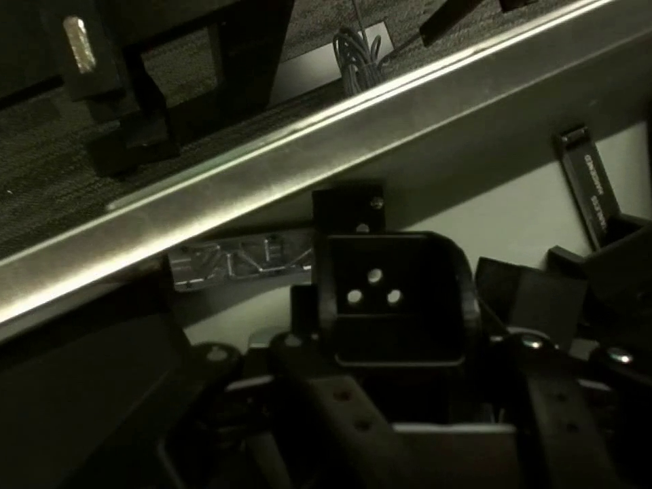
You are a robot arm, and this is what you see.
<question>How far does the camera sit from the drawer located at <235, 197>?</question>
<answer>15.3 centimetres.</answer>
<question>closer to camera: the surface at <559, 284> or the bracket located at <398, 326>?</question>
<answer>The bracket located at <398, 326>.</answer>
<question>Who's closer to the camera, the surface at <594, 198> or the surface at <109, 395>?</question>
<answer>The surface at <109, 395>.</answer>
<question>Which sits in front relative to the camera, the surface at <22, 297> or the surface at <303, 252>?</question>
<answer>The surface at <22, 297>.</answer>
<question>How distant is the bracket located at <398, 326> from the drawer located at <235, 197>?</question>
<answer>6.4 centimetres.</answer>
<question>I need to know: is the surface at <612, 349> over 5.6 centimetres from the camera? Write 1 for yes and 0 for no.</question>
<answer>1</answer>
